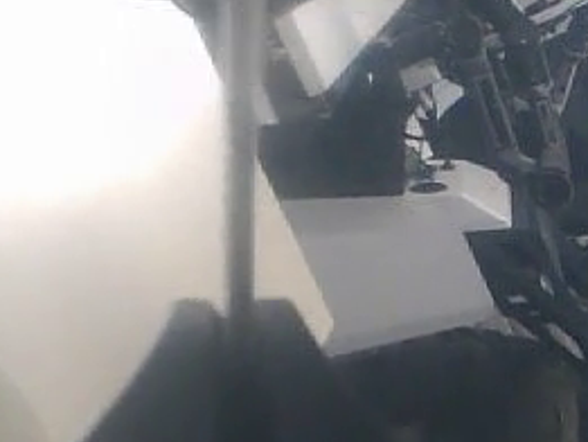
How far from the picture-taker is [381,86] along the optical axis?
187.6cm

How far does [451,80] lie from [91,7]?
123.3cm

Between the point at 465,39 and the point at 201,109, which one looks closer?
the point at 201,109

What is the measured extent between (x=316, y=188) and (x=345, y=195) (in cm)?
5.2

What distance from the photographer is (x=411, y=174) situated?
6.516 feet

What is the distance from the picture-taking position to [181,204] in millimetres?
743

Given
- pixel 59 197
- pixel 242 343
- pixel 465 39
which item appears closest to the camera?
pixel 242 343

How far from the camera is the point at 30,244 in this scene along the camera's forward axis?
1.782 feet

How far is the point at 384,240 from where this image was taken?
197.8cm

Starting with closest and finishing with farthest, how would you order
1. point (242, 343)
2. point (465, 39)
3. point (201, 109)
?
1. point (242, 343)
2. point (201, 109)
3. point (465, 39)

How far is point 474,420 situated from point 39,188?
1.662 meters

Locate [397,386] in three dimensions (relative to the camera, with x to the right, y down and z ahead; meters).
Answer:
(0.189, 0.302, 2.101)

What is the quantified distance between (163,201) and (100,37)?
11.9cm

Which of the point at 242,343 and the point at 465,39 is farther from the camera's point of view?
the point at 465,39

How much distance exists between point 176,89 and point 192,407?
745 millimetres

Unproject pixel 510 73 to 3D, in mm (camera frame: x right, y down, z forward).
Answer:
(362, -248, 1864)

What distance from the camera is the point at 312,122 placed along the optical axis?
1.910m

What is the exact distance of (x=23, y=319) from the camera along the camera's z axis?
0.512m

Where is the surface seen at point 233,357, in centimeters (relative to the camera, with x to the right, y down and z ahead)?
(-0.5, 1.2, 10.1)

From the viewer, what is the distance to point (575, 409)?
2.091m

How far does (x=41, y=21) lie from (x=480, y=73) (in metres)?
1.298

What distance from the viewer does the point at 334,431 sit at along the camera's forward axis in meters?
0.088
